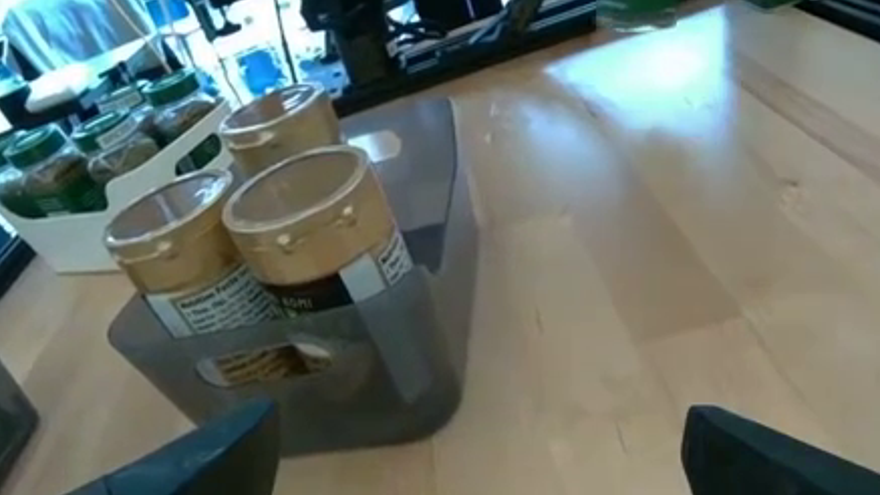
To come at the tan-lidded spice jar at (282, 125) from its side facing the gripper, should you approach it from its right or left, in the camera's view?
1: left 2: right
2
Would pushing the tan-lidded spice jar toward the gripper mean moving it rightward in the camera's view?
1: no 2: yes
2
